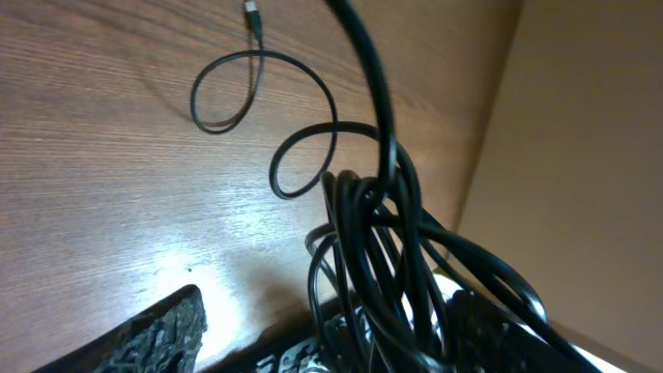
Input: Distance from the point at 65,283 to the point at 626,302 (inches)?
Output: approximately 35.1 in
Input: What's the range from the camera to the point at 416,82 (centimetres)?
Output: approximately 51.1 cm
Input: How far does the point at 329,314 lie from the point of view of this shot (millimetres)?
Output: approximately 511 mm
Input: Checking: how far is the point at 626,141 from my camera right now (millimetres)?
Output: approximately 644 mm
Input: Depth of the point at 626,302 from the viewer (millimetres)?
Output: approximately 657 mm
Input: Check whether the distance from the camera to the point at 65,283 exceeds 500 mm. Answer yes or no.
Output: no
